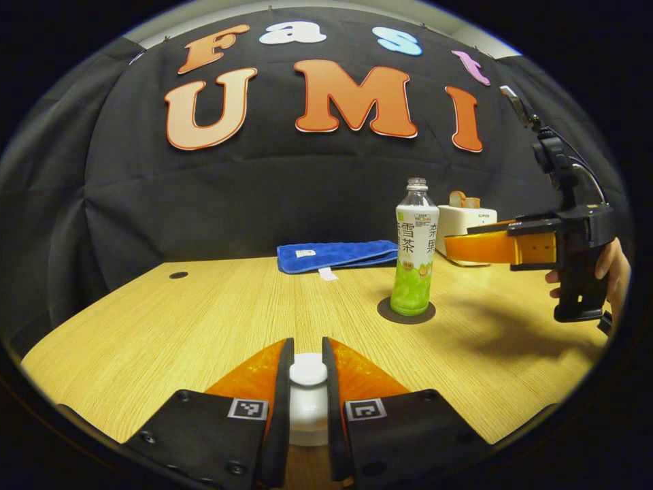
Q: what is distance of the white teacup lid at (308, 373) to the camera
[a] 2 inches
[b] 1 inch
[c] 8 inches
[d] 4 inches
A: d
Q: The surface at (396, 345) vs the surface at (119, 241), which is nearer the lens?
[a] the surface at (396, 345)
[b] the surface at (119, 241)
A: a
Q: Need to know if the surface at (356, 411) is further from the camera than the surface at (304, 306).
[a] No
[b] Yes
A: a
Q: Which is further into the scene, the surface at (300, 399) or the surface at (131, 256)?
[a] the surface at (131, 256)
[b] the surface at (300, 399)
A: a
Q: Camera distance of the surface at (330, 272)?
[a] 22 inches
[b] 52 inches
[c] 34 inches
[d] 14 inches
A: a
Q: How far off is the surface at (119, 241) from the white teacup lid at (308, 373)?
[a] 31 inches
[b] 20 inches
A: a
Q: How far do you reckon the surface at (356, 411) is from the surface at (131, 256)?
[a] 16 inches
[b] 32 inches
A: b
